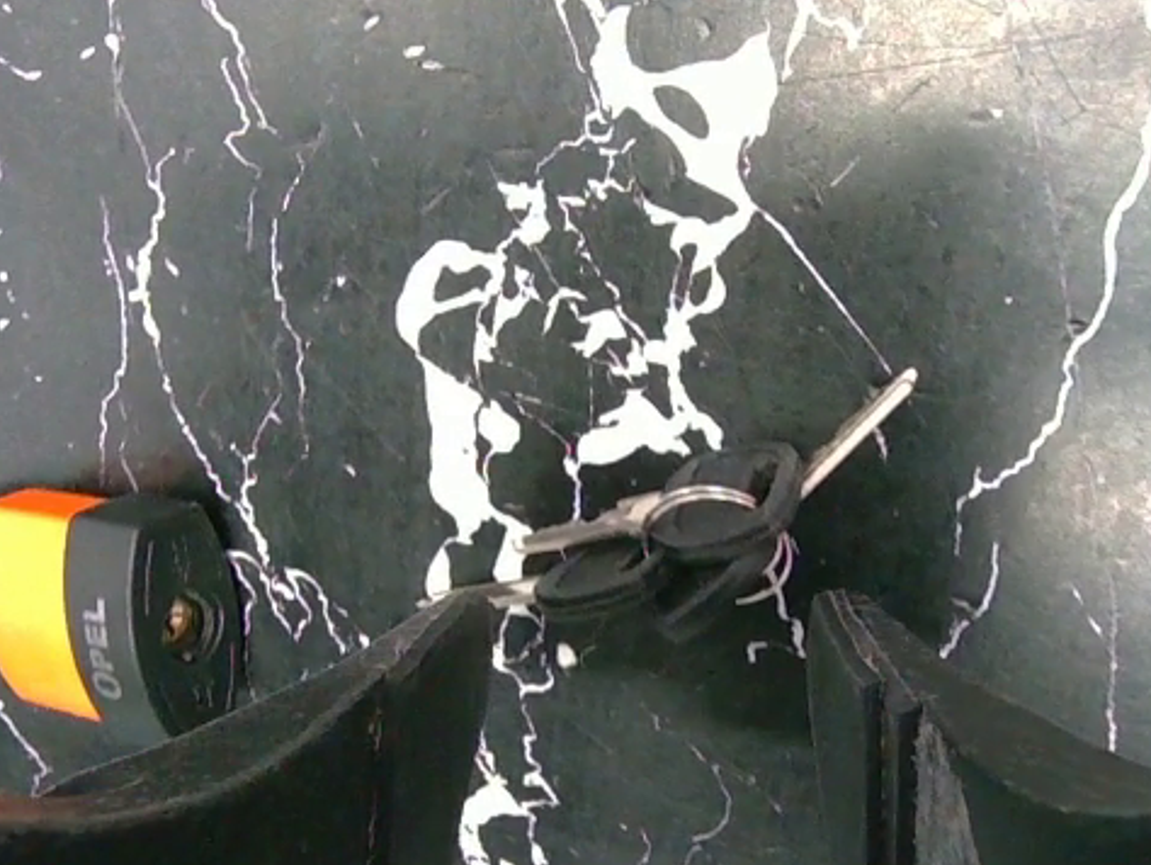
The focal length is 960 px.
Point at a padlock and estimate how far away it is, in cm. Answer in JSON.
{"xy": [105, 620], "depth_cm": 16.4}
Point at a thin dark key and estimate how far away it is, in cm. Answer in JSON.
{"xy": [705, 530], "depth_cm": 13.9}
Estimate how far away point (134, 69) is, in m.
0.156
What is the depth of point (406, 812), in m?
0.102
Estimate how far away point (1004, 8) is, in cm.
12.5
